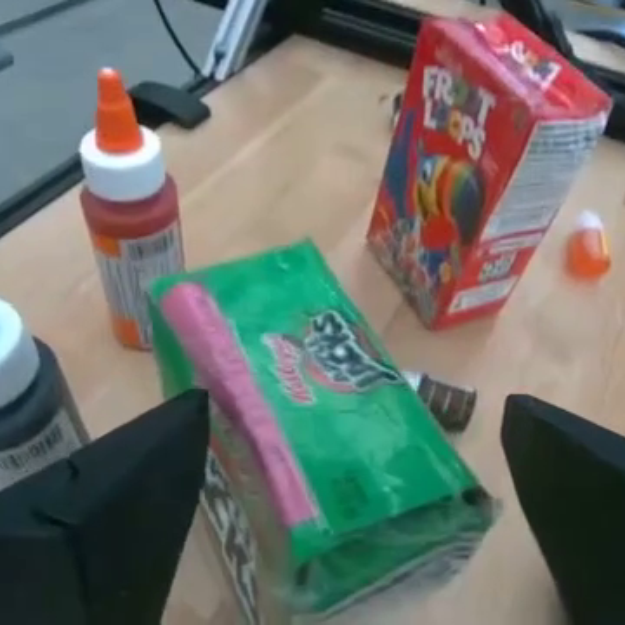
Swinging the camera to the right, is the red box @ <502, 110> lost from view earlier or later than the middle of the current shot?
later
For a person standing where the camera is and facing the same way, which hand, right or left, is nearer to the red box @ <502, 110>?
right
